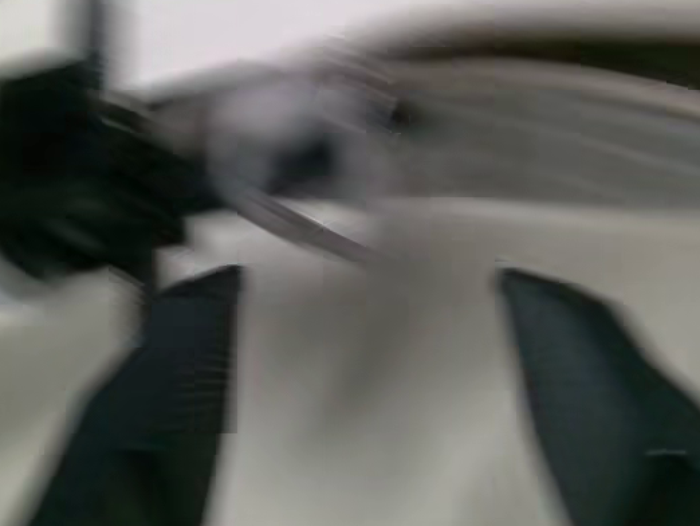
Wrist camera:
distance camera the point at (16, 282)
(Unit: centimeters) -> About 13.7 centimeters
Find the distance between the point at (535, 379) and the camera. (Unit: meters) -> About 0.087 meters
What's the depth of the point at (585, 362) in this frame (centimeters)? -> About 7.4 centimeters
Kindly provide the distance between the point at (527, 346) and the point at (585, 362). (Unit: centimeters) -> About 1.8 centimeters
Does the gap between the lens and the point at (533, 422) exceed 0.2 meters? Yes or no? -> No
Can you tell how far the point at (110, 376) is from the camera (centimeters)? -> About 7.4 centimeters
